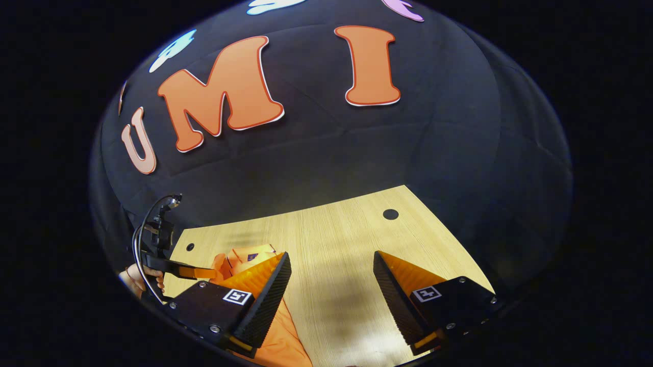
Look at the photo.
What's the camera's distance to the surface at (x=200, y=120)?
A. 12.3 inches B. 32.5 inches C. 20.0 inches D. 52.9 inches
A. 12.3 inches
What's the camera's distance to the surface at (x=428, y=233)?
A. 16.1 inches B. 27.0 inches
A. 16.1 inches
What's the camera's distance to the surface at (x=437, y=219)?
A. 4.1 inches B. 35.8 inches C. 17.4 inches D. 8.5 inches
C. 17.4 inches
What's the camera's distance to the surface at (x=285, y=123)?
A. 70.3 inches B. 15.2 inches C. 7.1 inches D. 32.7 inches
B. 15.2 inches
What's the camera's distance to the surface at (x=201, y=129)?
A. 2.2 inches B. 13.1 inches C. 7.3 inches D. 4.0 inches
B. 13.1 inches
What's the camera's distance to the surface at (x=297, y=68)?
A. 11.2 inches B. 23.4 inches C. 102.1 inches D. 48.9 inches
A. 11.2 inches
